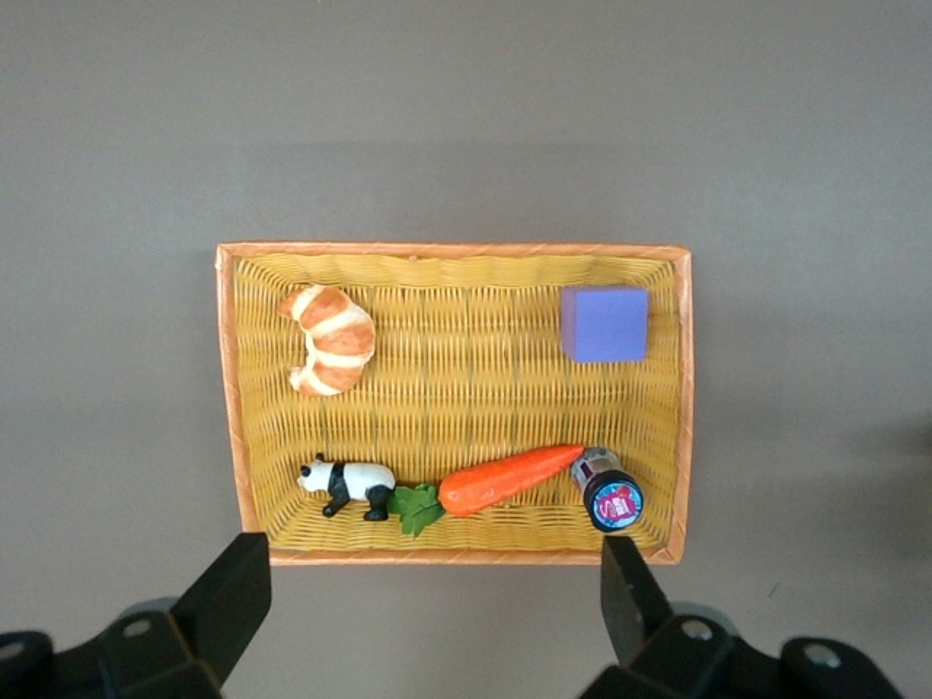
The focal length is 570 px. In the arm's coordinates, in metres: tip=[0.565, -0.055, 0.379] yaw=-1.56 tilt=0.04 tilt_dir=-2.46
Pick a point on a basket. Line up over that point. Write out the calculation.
Basket: at (471, 382)
Where the gripper would land: (451, 374)
Gap right in the image ≈ 0.019 m
Gap up in the image ≈ -0.007 m
Image right, in the arm's axes = (cos(yaw), sin(yaw)) = (cos(-1.56), sin(-1.56)) = (0.011, -1.000)
Image up, in the arm's axes = (-sin(yaw), cos(yaw)) = (1.000, 0.011)
Move = gap right × image right + gap up × image up = 0.019 × (0.011, -1.000) + (-0.007) × (1.000, 0.011) = (-0.007, -0.019) m
New position = tip + move = (0.565, -0.055) + (-0.007, -0.019) = (0.558, -0.074) m
Distance to move = √((-0.007)² + (-0.019)²) = 0.02025 m
Lined up to begin with (within 0.02 m)? 0.02025 ≥ 0.02, so no
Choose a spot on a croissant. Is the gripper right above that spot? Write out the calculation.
Croissant: at (338, 328)
Where the gripper would land: (451, 374)
Gap right in the image ≈ -0.094 m
Gap up in the image ≈ 0.051 m
Image right, in the arm's axes = (cos(yaw), sin(yaw)) = (cos(-1.56), sin(-1.56)) = (0.011, -1.000)
Image up, in the arm's axes = (-sin(yaw), cos(yaw)) = (1.000, 0.011)
Move = gap right × image right + gap up × image up = -0.094 × (0.011, -1.000) + 0.051 × (1.000, 0.011) = (0.050, 0.095) m
New position = tip + move = (0.565, -0.055) + (0.050, 0.095) = (0.615, 0.040) m
Distance to move = √(0.050² + 0.095²) = 0.107 m
Lined up (within 0.02 m)? 0.107 ≥ 0.02, so no
